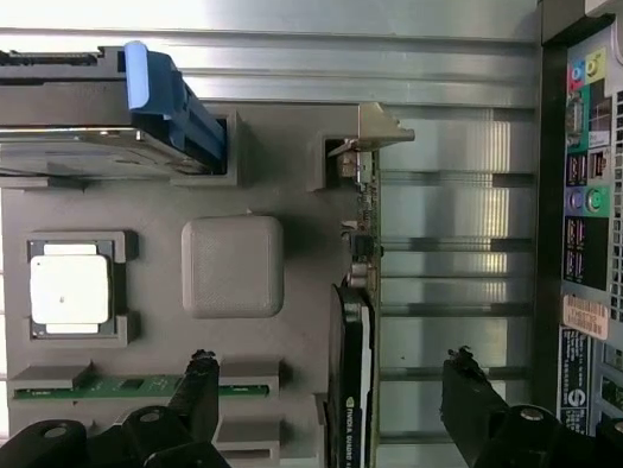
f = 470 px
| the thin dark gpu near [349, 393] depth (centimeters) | 20.1 |
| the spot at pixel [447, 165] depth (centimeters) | 28.0 |
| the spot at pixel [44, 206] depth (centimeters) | 26.4 |
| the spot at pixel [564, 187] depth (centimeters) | 26.5 |
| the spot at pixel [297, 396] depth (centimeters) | 27.9 |
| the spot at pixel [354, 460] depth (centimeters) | 20.5 |
